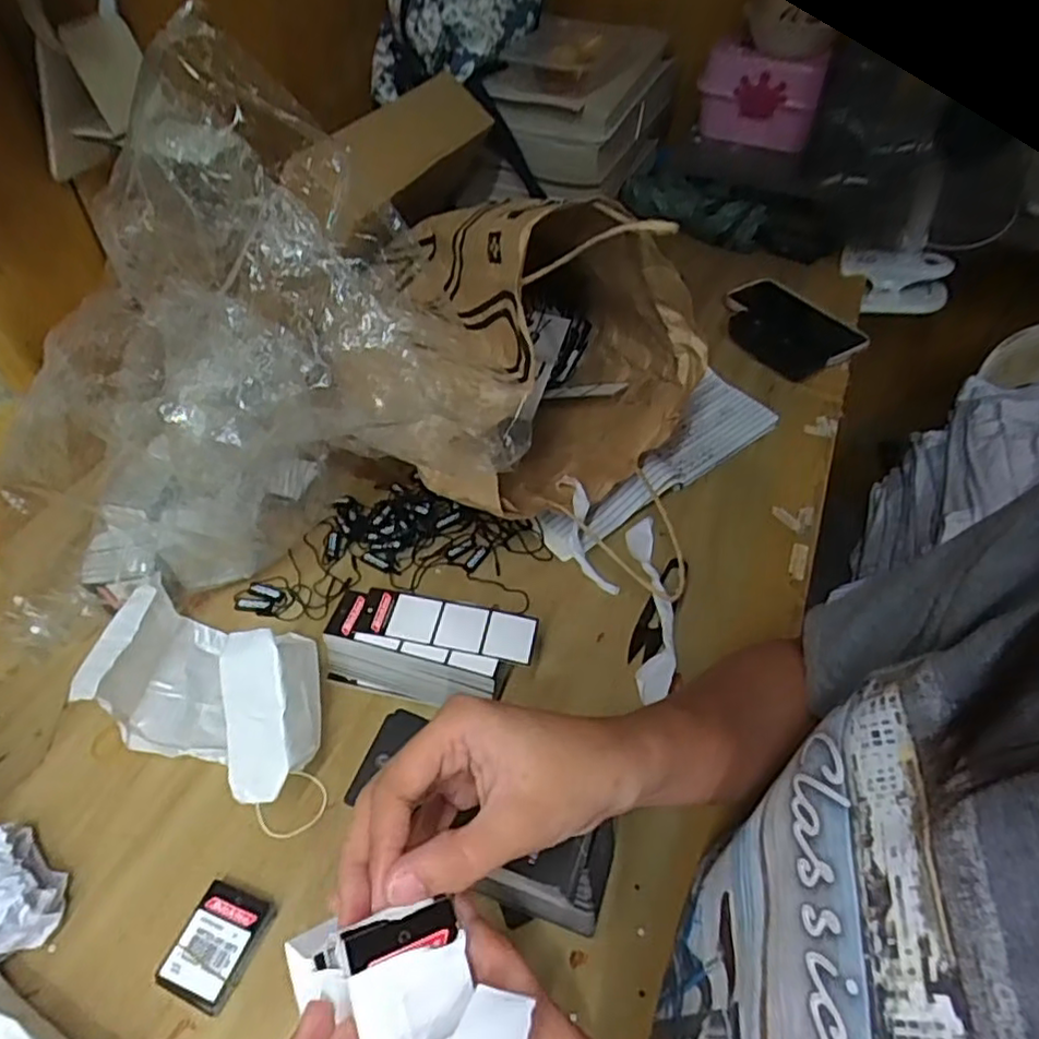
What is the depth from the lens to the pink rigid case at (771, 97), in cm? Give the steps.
Edge pixels: (698, 84), (824, 84)
True size across the view ≈ 16.8 cm
Size in pixels = 824 − 698 = 126 px
Focal length ≈ 690 px
Depth = focal length × true size ÷ size in pixels = 690 × 16.8 ÷ 126 = 92.0 cm
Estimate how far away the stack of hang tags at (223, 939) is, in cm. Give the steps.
Edge pixels: (250, 890), (184, 1001)
True size across the view ≈ 7.0 cm
Size in pixels = √((250 − 184)² + (1001 − 890)²) = 129 px
Depth = focal length × true size ÷ size in pixels = 690 × 7.0 ÷ 129 = 37.4 cm
